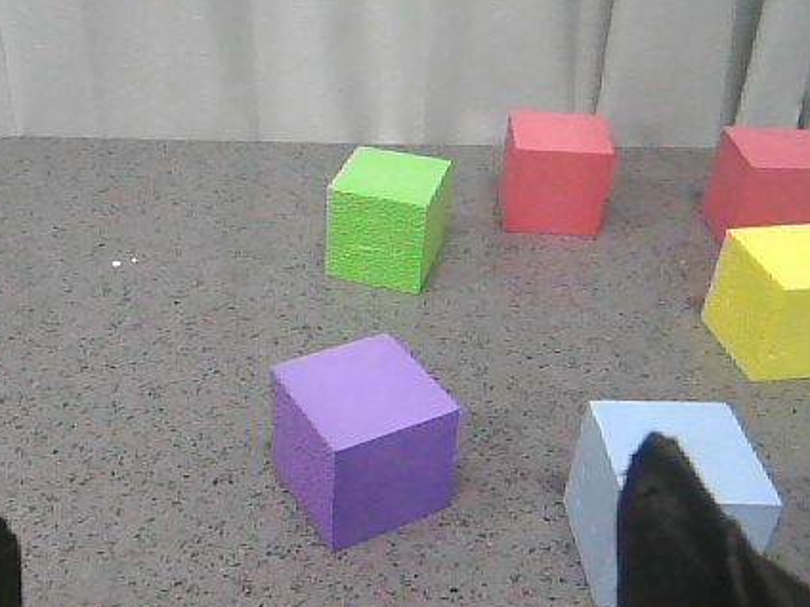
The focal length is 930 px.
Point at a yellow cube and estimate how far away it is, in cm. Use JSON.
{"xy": [799, 296], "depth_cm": 46.9}
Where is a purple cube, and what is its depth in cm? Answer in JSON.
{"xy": [365, 424], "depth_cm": 37.7}
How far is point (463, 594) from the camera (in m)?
0.385
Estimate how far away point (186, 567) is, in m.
0.392
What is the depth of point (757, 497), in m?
0.349
